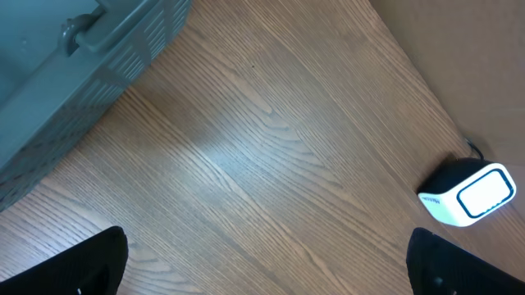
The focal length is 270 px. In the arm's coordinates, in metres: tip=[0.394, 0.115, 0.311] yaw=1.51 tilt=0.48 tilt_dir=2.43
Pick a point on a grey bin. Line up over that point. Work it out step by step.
Grey bin: at (125, 23)
Where the gripper would land: (199, 153)
Error right in the picture ≈ -0.049 m
Error up in the picture ≈ 0.084 m
Picture right, in the arm's axes = (cos(yaw), sin(yaw)) = (cos(1.51), sin(1.51)) = (0.061, 0.998)
Picture up, in the arm's axes = (-sin(yaw), cos(yaw)) = (-0.998, 0.061)
Move = error right × picture right + error up × picture up = -0.049 × (0.061, 0.998) + 0.084 × (-0.998, 0.061) = (-0.087, -0.044) m
Goal = tip + move = (0.394, 0.115) + (-0.087, -0.044) = (0.307, 0.071) m
Distance to move = √((-0.087)² + (-0.044)²) = 0.097 m
Lined up already (within 0.02 m)? 0.097 ≥ 0.02, so no
